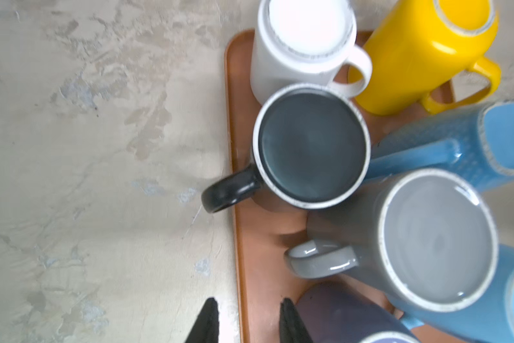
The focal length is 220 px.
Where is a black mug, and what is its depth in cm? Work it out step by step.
Pixel: (310, 144)
Opposite edges: (252, 138), (342, 200)
Size in pixels = sqrt((342 - 252)^2 + (200 - 138)^2) = 109 px
True size ≈ 6.9 cm
Depth = focal length * true size / size in pixels = 220 * 6.9 / 109 = 13.9 cm
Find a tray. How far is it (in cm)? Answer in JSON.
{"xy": [257, 223], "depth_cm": 22.8}
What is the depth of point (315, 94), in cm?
14.8
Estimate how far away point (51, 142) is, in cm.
22.2
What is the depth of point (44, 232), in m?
0.21
